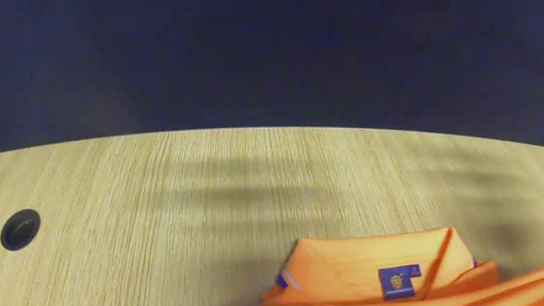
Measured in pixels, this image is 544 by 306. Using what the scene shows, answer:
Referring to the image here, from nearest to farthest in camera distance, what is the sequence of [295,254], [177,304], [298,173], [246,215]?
[177,304], [295,254], [246,215], [298,173]

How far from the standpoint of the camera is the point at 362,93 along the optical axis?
1.116 feet

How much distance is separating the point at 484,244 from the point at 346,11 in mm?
298

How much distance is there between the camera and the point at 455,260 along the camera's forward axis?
0.767 ft

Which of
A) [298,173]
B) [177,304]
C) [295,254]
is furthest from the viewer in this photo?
[298,173]

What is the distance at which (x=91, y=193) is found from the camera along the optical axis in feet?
0.99

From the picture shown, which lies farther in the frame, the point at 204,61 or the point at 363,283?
the point at 204,61

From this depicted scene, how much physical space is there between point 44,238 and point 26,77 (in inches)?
8.03

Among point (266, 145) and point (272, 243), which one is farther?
point (266, 145)

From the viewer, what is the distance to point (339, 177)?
0.33 meters

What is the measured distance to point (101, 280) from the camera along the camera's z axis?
0.722 feet

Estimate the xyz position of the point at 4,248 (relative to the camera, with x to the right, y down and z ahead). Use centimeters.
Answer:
(-30.1, 9.7, 23.4)

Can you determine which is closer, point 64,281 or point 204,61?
point 64,281

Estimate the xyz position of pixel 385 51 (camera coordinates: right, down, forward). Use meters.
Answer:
(0.114, -0.124, 0.291)

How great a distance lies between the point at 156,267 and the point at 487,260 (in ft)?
1.06

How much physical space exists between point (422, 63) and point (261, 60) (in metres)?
0.17

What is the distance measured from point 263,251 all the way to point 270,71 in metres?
0.20

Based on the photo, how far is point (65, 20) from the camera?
0.23 m

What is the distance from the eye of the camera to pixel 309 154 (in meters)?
0.35

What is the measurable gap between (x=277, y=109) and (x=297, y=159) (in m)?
0.07

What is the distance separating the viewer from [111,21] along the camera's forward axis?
240 millimetres

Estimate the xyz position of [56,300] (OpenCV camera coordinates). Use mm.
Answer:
(-196, 137, 197)

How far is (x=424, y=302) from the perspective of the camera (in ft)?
0.62
